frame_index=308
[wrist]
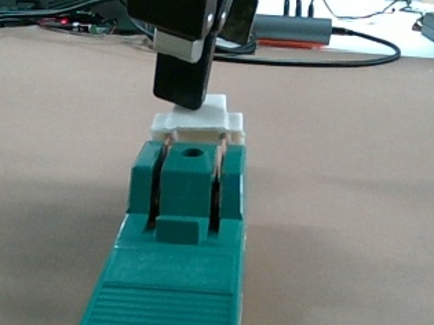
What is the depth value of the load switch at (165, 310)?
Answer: Depth: 0.144 metres.
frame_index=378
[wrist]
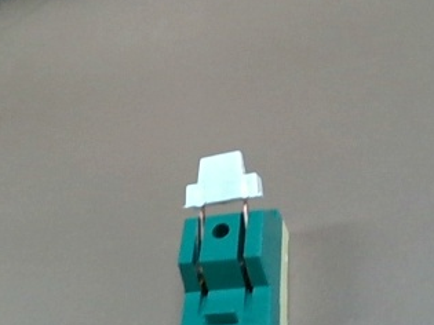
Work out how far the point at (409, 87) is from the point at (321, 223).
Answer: They're about 0.116 metres apart.
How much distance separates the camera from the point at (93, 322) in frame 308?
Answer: 0.140 metres or so.
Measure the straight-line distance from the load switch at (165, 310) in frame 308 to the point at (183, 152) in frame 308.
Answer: Straight line: 0.074 metres.
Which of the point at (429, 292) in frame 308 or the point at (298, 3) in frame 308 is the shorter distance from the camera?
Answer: That would be the point at (429, 292) in frame 308.
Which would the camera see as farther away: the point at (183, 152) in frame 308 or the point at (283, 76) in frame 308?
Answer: The point at (283, 76) in frame 308 sits farther back.
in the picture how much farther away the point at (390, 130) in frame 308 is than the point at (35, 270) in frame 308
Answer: by 0.170 metres
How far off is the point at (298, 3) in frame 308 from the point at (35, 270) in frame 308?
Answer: That's roughly 0.666 metres.
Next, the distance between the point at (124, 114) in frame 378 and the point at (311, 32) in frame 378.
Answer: Approximately 0.158 metres.
